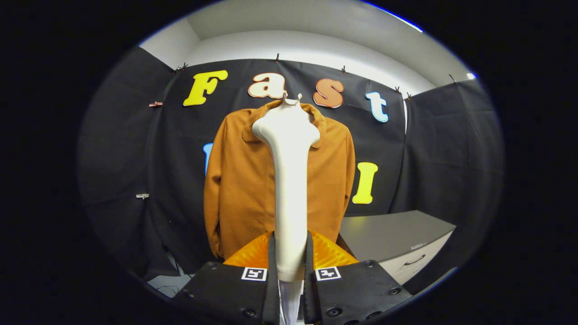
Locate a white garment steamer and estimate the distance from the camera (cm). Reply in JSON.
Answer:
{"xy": [289, 180], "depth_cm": 12.5}

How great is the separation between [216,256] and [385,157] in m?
1.150

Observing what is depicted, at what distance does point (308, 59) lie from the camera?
0.801 m

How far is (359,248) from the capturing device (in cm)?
30.9

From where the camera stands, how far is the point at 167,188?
2.265ft

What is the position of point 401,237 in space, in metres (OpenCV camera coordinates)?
(0.351, 0.255, 0.325)

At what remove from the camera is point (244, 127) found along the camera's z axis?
39.1 centimetres

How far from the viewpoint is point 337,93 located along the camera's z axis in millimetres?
821

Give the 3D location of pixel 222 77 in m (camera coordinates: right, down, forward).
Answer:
(-0.466, -0.697, 0.718)

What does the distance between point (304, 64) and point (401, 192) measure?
1.272 meters

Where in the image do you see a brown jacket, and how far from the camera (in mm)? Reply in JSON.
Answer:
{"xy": [239, 184], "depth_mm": 379}

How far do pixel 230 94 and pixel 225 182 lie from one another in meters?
0.698

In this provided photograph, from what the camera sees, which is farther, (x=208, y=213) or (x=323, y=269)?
(x=208, y=213)

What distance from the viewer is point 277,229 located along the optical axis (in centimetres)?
11.6

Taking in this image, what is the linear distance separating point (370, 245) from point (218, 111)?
999 mm

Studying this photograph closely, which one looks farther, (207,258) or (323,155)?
(207,258)

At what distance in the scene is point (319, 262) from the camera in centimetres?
7.9

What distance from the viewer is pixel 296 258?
10.2 cm

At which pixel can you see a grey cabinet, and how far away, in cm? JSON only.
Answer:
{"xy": [398, 234], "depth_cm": 34.8}

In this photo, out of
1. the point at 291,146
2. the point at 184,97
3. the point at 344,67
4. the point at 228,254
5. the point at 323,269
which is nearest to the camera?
the point at 323,269
